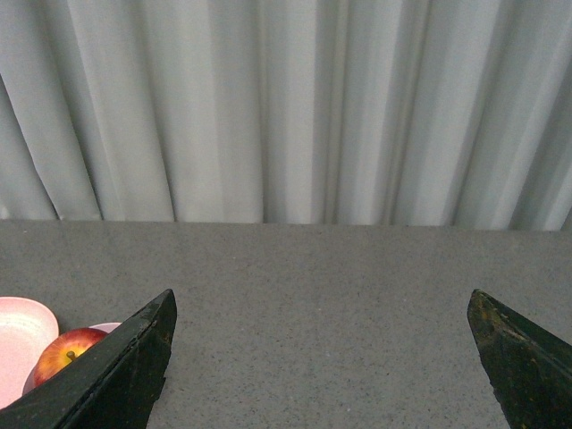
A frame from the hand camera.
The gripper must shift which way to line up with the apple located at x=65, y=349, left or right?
left
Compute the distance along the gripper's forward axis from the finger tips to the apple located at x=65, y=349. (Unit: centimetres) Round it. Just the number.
15
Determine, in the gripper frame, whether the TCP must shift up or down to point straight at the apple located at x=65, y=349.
down
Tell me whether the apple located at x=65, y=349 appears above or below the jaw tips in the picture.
below
